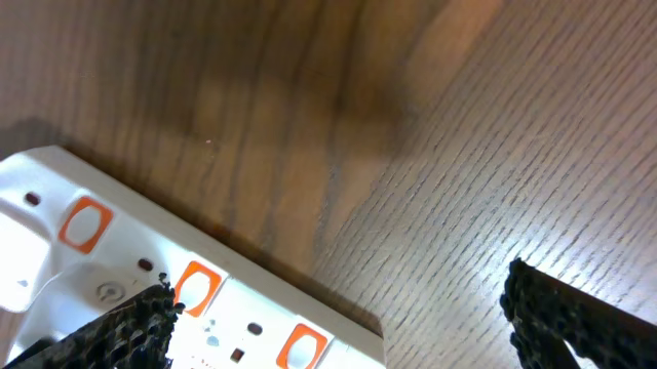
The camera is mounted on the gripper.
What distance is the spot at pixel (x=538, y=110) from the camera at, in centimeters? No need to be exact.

13 centimeters

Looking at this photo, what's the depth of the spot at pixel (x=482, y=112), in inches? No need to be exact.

5 inches

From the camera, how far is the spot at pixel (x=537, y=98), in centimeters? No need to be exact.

13 centimeters

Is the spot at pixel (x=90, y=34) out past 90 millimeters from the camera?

Yes

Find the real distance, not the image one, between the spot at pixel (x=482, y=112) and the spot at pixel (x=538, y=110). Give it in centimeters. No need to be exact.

2 centimeters

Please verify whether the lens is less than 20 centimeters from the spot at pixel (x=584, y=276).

Yes

